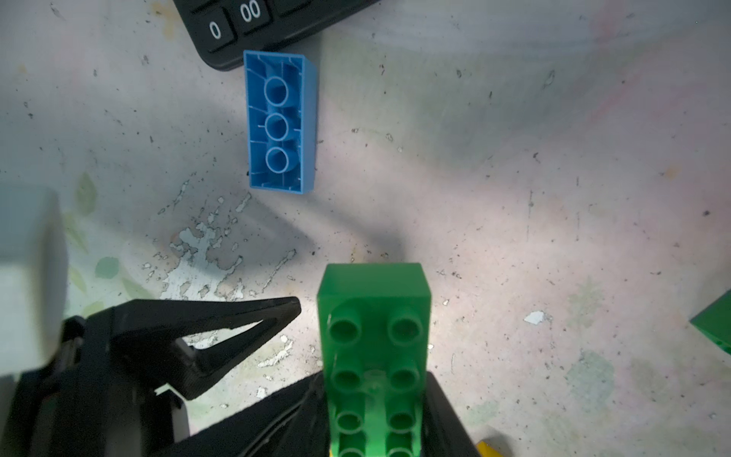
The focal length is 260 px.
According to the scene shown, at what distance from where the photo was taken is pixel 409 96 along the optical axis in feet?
0.496

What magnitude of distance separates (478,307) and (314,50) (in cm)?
18.5

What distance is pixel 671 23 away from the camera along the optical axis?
130 millimetres

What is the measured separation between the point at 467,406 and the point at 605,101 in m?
0.211

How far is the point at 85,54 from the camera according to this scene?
6.48 inches

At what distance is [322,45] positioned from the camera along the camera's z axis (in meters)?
0.149

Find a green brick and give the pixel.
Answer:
(373, 293)

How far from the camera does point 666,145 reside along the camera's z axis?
0.143m

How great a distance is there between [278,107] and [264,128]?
1.4cm

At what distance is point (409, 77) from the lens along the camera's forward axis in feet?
0.488

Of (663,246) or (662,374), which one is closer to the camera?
(663,246)

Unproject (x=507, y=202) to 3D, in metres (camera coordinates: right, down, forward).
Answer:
(0.086, -0.020, 0.161)

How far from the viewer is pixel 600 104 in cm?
14.2

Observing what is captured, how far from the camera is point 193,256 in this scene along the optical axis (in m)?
0.195

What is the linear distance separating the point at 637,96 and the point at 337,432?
0.211 m

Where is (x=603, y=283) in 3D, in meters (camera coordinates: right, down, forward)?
(0.152, 0.028, 0.167)

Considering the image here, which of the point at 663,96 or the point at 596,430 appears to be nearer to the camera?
the point at 663,96

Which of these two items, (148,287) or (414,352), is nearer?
(414,352)
